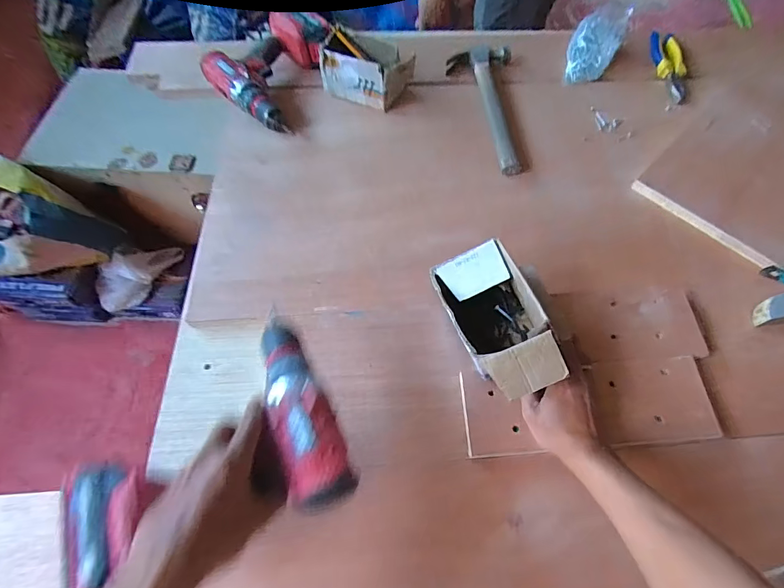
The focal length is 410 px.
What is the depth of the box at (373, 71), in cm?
71.6
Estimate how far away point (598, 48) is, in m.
0.765
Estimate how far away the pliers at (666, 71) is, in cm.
79.7
